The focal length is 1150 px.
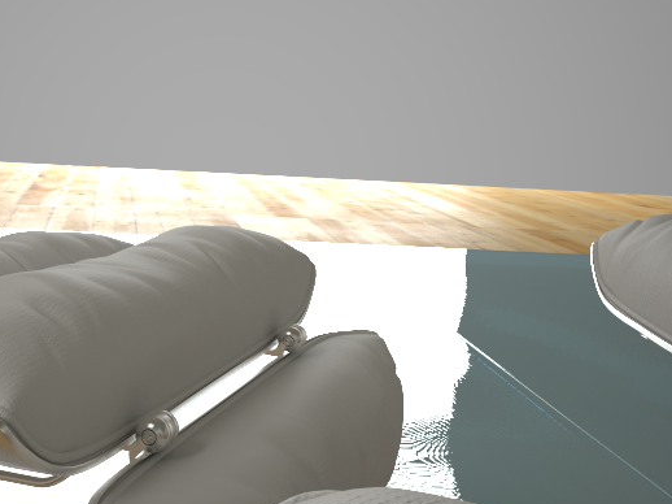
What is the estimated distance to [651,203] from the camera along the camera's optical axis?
6.29 m

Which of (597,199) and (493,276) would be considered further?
(597,199)

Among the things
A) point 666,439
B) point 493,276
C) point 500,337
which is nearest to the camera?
point 666,439

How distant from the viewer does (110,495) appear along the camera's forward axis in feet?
1.97

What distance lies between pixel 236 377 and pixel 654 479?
714mm

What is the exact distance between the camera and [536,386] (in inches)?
84.9

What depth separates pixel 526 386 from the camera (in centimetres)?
215

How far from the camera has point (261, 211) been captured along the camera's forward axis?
4.64 metres

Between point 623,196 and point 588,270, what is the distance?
309cm

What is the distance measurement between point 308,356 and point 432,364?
4.38 ft

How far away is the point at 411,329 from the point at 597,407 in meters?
0.60

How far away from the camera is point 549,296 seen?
312 cm

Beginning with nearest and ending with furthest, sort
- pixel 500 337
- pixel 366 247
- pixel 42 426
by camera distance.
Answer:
pixel 42 426 < pixel 500 337 < pixel 366 247

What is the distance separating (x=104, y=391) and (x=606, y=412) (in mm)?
1510

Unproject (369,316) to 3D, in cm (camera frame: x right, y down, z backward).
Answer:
(7, 14, -267)

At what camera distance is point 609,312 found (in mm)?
2958

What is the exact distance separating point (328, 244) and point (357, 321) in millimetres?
1210

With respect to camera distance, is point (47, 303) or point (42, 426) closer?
point (42, 426)

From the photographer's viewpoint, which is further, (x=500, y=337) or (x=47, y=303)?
(x=500, y=337)

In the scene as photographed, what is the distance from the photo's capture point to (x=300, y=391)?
84cm

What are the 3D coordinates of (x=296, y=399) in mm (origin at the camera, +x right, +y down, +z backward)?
(-28, 102, -821)

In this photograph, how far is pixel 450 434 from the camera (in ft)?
5.96

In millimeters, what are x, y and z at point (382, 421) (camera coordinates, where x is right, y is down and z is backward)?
(34, 128, -901)
